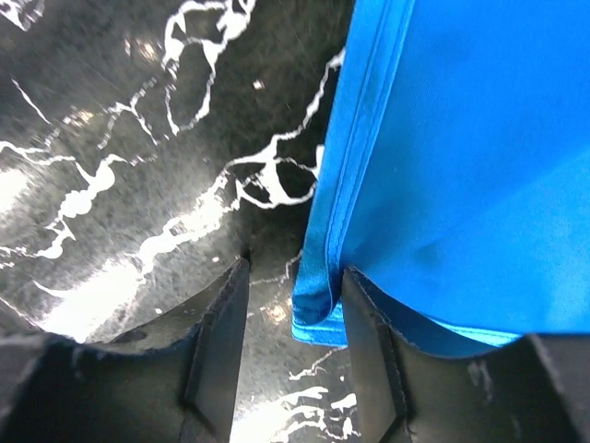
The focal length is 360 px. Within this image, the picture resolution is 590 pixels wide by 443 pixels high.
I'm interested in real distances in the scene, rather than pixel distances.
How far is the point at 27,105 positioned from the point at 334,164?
109 mm

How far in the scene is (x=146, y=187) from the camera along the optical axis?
137 millimetres

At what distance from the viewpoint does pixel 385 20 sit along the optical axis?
0.110 m

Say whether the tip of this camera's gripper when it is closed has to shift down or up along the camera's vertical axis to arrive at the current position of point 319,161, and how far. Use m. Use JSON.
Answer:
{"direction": "up", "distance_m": 0.043}

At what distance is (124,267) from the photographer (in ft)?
0.497

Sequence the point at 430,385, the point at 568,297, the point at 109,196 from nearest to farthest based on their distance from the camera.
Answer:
the point at 430,385
the point at 109,196
the point at 568,297

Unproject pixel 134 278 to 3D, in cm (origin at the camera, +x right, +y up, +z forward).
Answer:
(-7.1, -2.3, 15.4)

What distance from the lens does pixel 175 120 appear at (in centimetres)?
12.6

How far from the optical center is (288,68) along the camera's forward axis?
12.0 cm

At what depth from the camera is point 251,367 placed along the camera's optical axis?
0.581ft

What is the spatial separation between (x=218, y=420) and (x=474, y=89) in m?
0.129

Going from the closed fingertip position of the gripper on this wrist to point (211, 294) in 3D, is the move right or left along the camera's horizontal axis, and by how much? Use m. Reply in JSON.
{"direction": "left", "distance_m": 0.024}

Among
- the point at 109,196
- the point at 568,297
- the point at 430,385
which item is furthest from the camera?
the point at 568,297

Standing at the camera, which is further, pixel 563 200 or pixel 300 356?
pixel 300 356

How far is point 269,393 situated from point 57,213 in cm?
12.9

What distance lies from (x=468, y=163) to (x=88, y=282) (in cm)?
16.3

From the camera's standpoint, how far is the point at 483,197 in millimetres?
139

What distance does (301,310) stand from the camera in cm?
15.5

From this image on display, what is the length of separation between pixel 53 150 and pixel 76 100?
0.022 m

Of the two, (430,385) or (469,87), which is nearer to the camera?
(430,385)

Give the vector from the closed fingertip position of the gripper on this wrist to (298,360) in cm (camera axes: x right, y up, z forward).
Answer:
(0.2, -4.6, 2.6)

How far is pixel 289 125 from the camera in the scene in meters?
0.127

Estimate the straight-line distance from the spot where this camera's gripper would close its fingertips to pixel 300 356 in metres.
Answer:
0.050

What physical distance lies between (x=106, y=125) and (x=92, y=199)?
0.030 metres

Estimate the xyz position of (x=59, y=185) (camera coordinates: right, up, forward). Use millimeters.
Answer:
(-91, 15, 136)

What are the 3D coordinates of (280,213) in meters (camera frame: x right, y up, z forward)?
(-0.007, 0.005, 0.142)

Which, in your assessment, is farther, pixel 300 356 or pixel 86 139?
pixel 300 356
